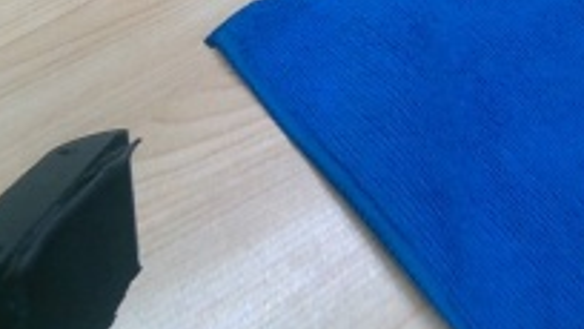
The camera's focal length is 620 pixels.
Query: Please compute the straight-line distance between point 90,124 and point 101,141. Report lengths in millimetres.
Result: Roughly 121 millimetres.
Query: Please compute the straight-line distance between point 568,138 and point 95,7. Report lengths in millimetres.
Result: Roughly 178 millimetres.
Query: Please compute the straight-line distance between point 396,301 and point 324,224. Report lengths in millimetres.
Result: Roughly 32 millimetres.
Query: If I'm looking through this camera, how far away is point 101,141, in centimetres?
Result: That's 9 centimetres.
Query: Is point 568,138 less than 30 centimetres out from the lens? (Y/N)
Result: Y.
